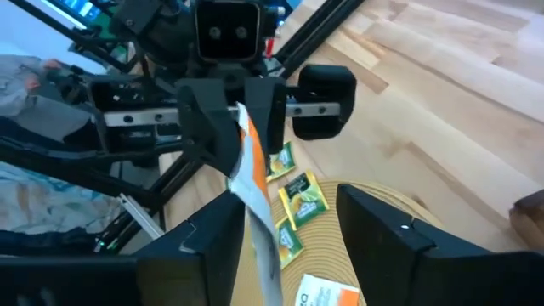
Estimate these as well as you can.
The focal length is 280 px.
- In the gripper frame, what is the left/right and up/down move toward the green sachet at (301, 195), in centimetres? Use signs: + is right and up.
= [3.7, -15.7]
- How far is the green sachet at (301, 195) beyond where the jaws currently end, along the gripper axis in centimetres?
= 27.9
